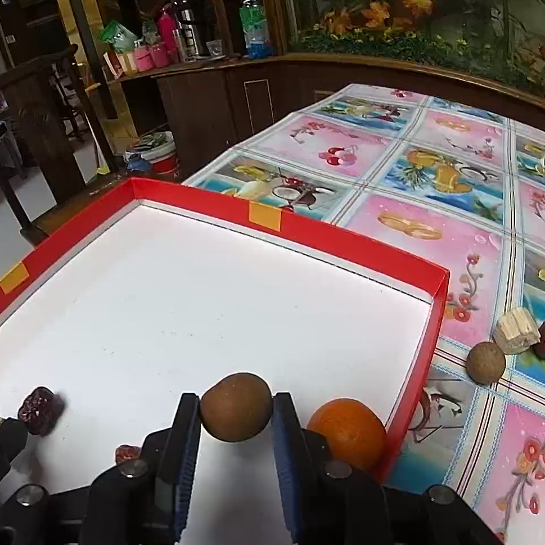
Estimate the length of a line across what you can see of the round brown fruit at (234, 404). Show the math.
Physical size ≈ 2.2 cm
Endpoints: (222, 379), (251, 437)
Size in the image = √((251 − 222)² + (437 − 379)²) = 65 px
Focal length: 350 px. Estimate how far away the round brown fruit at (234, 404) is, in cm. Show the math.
Distance from the camera = focal length × physical size ÷ size in the image = 350 × 2.2 ÷ 65 = 11.8 cm
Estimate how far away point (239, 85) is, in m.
1.190
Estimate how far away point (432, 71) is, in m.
0.783
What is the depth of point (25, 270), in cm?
22.5
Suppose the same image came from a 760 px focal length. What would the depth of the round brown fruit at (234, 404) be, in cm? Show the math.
Distance from the camera = focal length × physical size ÷ size in the image = 760 × 2.2 ÷ 65 = 25.7 cm
